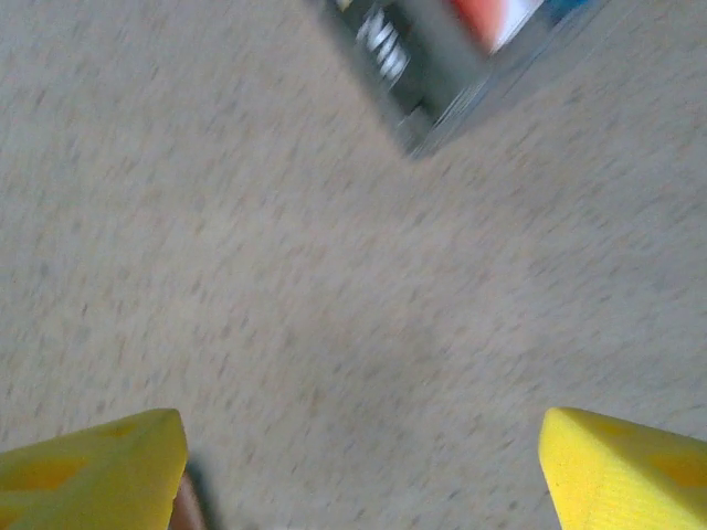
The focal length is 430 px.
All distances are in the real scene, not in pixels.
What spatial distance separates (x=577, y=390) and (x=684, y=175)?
0.12 metres

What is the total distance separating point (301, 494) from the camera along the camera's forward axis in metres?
0.20

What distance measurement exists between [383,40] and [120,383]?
0.20m

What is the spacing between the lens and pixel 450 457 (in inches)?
8.09

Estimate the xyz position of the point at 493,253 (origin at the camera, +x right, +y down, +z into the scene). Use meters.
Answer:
(0.068, -0.008, 0.213)

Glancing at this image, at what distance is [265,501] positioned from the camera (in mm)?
204

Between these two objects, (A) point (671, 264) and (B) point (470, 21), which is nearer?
(B) point (470, 21)

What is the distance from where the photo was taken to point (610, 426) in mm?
79

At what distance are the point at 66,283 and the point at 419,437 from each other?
18.9cm

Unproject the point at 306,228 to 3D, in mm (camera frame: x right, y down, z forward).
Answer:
(-24, -21, 215)

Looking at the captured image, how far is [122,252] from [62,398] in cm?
7.6

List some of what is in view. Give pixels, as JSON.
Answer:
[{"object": "clear plastic tray", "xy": [436, 83]}]

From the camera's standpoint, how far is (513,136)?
0.22 m

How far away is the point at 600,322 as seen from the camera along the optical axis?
0.21m

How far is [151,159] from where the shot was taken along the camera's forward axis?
0.22 meters

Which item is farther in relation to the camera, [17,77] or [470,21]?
[17,77]

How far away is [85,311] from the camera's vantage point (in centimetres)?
21.2
